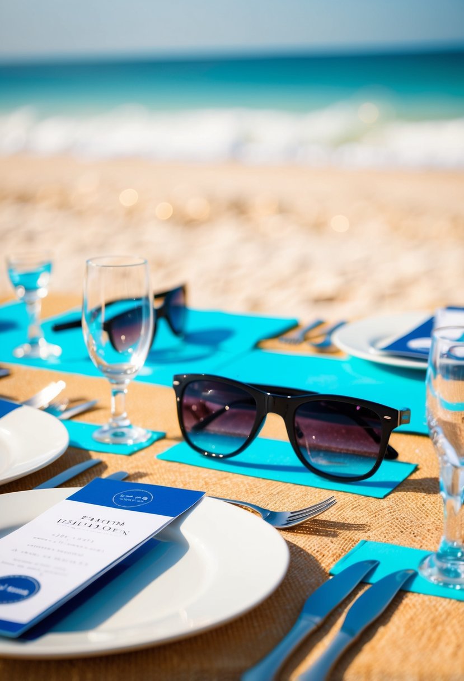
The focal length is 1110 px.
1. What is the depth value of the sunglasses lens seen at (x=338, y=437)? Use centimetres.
72.7 centimetres
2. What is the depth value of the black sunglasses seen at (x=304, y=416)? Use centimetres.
73.5 centimetres
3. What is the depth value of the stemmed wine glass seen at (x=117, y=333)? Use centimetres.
76.6 centimetres
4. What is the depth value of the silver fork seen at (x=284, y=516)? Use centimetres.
65.2 centimetres
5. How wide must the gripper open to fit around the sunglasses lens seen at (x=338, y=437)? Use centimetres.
5.9 centimetres
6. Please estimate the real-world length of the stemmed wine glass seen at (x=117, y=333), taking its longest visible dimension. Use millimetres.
131 millimetres
